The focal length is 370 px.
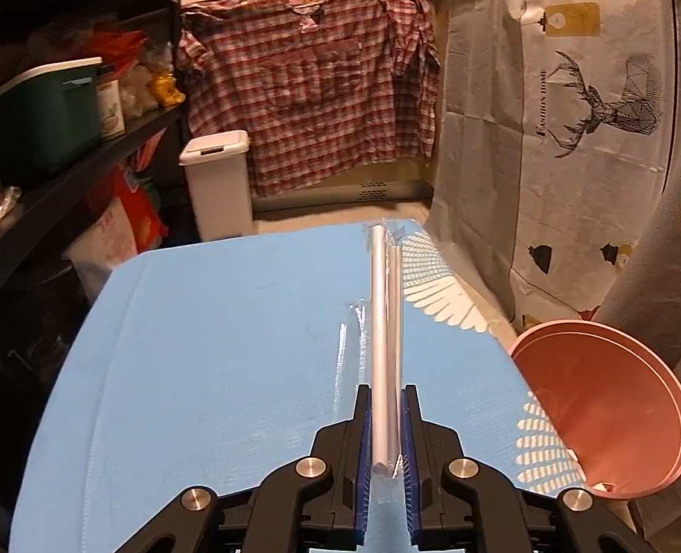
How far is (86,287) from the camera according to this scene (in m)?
0.538

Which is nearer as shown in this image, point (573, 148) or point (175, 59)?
point (573, 148)

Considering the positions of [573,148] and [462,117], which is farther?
[462,117]

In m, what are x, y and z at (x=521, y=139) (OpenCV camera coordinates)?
(0.343, -0.276, 0.629)

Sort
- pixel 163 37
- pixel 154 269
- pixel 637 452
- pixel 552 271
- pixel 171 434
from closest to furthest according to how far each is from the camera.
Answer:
1. pixel 171 434
2. pixel 637 452
3. pixel 154 269
4. pixel 552 271
5. pixel 163 37

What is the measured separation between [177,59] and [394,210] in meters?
0.932

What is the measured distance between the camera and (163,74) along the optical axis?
92.6cm

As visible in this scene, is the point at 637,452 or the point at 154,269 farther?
the point at 154,269

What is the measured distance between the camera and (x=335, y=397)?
29.6 centimetres

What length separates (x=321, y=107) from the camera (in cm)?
111.0

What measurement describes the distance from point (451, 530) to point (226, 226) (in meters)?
1.096

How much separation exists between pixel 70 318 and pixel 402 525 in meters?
0.570

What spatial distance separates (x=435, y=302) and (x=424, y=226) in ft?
2.856

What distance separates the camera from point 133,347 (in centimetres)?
34.9

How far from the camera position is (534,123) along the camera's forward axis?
56.3cm

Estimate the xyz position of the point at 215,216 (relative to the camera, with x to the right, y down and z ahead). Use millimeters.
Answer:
(-369, -176, 1037)

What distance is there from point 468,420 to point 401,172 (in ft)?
3.883

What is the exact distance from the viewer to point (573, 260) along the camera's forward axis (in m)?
0.563

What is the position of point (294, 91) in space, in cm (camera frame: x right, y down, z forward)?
(-16.0, -58.4, 106.7)

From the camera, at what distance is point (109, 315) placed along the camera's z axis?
39.6cm

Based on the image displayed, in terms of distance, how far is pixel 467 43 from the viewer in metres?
0.824

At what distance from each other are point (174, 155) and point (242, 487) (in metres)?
1.123

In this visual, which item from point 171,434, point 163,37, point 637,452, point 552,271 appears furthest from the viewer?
point 163,37
